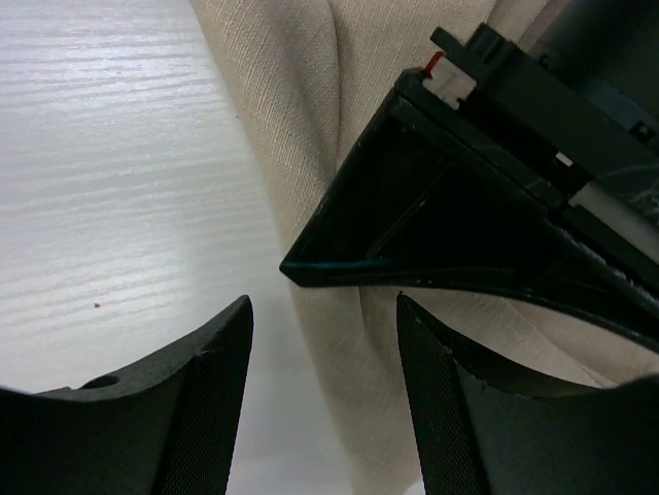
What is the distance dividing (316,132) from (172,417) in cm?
12.6

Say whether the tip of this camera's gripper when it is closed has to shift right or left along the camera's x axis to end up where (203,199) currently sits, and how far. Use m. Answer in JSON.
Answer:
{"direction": "left", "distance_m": 0.049}

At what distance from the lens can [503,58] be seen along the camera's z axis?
0.261 ft

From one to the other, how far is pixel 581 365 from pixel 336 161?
0.156 metres

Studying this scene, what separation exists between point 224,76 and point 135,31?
0.036 metres

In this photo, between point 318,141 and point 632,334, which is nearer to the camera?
point 632,334

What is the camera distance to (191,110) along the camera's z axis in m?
0.160

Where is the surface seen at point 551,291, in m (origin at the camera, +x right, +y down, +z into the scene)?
(0.059, 0.011, 0.106)

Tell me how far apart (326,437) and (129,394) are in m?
0.148

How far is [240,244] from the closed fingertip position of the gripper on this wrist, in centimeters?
4.8

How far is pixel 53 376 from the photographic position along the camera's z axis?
163 millimetres

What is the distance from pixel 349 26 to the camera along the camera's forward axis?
6.55 inches

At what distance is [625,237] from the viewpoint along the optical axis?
9.1 cm

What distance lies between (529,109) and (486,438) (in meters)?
0.065

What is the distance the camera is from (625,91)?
0.263 feet

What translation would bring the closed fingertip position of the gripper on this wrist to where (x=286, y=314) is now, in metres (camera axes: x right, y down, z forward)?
(-0.016, 0.009, 0.031)

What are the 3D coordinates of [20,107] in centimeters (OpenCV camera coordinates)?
(-11.4, -5.2, 14.7)

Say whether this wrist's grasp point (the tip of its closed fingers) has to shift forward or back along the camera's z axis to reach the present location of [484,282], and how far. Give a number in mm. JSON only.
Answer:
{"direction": "back", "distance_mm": 34}

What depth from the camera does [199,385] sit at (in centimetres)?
8.8

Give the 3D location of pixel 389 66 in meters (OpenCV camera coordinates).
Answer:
(0.027, -0.078, 0.172)

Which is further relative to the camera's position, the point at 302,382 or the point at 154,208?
the point at 302,382

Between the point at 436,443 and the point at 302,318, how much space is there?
90mm

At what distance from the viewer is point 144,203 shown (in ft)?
0.530

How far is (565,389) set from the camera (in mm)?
68

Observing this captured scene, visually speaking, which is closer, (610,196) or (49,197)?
(610,196)
